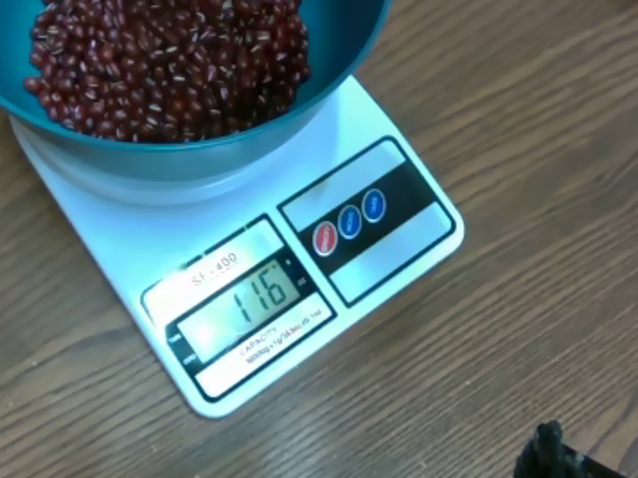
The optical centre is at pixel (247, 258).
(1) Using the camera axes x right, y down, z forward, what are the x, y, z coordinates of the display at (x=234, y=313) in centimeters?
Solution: -0.5, 2.3, 25.2
